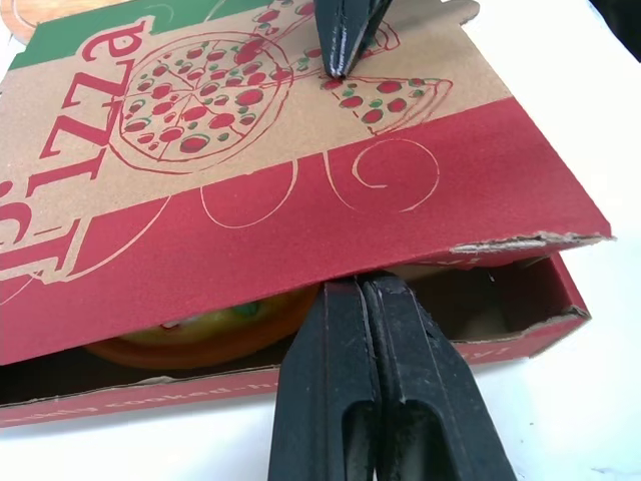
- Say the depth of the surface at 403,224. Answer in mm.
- The camera is 94 millimeters from the surface at 403,224.
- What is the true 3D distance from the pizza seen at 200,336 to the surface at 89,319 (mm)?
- Looks like 40 millimeters.
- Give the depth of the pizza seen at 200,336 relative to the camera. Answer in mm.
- Roughly 132 millimeters from the viewpoint.
